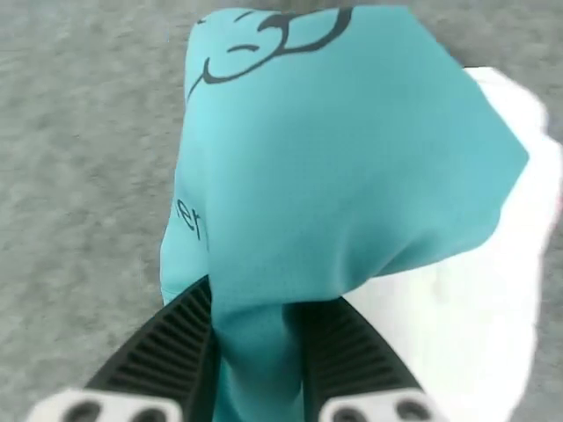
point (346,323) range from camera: 10 cm.
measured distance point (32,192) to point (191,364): 25 cm.
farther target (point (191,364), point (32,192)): Point (32,192).
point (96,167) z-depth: 27 cm.
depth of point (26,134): 28 cm.
